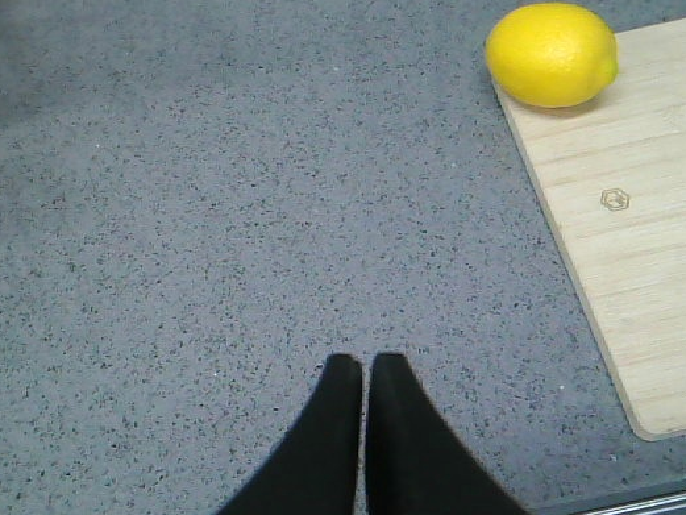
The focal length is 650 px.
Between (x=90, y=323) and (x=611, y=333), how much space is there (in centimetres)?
32.7

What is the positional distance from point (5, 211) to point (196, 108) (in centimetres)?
16.0

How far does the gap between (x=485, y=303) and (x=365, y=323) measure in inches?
2.99

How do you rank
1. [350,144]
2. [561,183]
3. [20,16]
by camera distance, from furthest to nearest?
[20,16], [350,144], [561,183]

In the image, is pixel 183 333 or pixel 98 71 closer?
pixel 183 333

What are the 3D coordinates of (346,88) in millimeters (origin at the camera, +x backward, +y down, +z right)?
(-506, -133, 3)

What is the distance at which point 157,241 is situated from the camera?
0.46 meters

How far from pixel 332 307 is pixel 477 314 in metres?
0.09

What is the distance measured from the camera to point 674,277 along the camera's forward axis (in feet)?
1.23

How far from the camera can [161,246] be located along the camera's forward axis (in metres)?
0.46

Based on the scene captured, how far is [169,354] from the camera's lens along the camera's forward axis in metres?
0.42

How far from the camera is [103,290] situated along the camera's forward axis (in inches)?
17.78

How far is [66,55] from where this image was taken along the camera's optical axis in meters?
0.57

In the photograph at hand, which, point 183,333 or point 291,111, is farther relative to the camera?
point 291,111

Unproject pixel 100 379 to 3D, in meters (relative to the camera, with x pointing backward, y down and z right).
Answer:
(-0.420, 0.076, -0.151)

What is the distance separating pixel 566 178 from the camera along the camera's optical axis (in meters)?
0.42

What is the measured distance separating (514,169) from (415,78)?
114mm

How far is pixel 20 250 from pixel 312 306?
221mm

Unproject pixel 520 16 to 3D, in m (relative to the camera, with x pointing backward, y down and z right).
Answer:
(-0.411, -0.156, 0.115)

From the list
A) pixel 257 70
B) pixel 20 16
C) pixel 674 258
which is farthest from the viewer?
pixel 20 16

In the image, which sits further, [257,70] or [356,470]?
[257,70]

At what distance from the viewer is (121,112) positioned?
1.735 feet

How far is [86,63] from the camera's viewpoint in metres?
0.56
